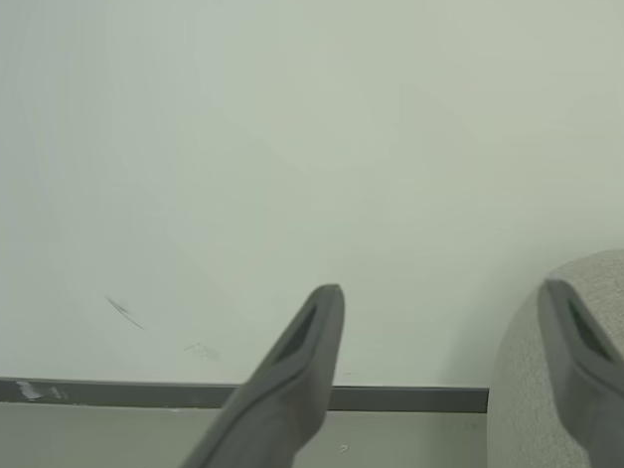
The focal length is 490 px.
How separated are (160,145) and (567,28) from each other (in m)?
0.384

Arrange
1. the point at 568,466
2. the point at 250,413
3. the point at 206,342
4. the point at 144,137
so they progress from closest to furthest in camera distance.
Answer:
the point at 250,413 → the point at 568,466 → the point at 144,137 → the point at 206,342

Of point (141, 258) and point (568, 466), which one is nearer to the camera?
point (568, 466)

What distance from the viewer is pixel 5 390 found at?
30.80 inches

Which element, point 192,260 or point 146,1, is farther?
point 192,260

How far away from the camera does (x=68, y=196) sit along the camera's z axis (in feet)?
1.909

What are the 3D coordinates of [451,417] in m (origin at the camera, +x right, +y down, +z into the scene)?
(0.185, 0.246, 0.625)

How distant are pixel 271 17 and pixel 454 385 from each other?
0.464 metres

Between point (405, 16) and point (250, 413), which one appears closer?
point (250, 413)

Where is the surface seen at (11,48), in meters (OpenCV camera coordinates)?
(-0.263, -0.164, 0.507)

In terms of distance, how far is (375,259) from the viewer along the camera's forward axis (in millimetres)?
533

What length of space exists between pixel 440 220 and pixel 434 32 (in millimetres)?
174

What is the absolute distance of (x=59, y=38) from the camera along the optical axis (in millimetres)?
491

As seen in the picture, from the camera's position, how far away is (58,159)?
0.560 meters

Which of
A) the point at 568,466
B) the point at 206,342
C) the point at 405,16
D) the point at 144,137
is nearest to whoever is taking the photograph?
the point at 568,466

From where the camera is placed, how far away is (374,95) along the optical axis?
1.457 feet

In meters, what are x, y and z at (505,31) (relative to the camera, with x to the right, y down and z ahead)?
(0.155, -0.165, 0.390)

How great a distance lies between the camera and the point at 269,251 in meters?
0.560

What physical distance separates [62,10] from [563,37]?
42.0 centimetres

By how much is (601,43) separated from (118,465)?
0.711 metres

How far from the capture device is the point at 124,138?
528 mm

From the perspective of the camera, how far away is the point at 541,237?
47.3 cm

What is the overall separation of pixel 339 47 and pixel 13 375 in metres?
0.662
